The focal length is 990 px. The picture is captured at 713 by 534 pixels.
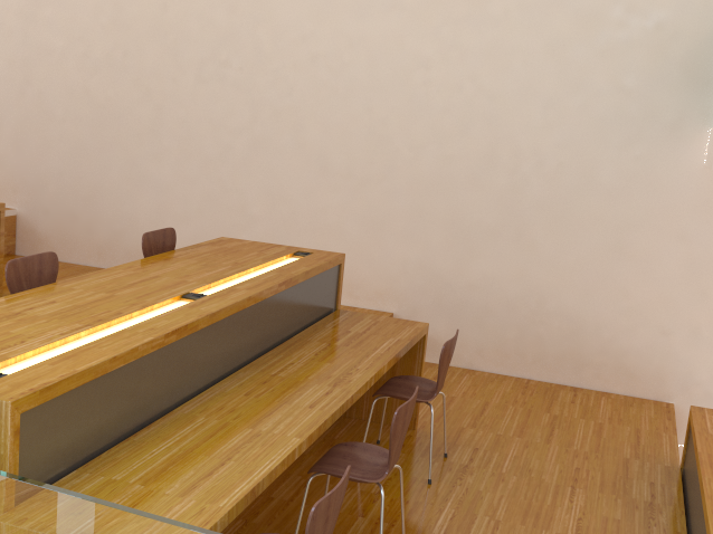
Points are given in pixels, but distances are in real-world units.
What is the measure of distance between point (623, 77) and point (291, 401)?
3661 millimetres

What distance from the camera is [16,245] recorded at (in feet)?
25.7

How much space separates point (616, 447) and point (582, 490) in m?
0.79

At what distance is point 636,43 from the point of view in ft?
21.0

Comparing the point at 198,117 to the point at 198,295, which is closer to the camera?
the point at 198,295

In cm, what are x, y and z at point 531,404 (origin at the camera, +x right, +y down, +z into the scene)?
(108, 86, 625)

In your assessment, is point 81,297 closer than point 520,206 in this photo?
Yes

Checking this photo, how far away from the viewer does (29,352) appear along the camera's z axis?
306cm

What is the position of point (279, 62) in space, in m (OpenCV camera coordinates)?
(-0.54, -1.45, 7.03)

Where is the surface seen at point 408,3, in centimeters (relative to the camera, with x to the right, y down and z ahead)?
(34, -177, 673)

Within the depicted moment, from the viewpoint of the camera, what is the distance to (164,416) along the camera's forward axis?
3522 millimetres

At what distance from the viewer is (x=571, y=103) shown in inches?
257

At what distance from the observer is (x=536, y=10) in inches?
257

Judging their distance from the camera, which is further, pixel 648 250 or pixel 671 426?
pixel 648 250

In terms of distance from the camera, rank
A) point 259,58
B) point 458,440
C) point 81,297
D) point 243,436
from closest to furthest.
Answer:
point 243,436 < point 81,297 < point 458,440 < point 259,58

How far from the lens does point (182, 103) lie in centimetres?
727

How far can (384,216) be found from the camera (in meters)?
6.98

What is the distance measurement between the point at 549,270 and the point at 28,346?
4.31m

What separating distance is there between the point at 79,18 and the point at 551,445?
15.3 ft

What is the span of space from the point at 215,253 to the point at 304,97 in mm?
2156

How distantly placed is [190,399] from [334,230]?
343cm

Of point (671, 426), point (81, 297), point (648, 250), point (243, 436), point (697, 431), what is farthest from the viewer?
point (648, 250)

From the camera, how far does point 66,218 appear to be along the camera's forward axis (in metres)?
7.67
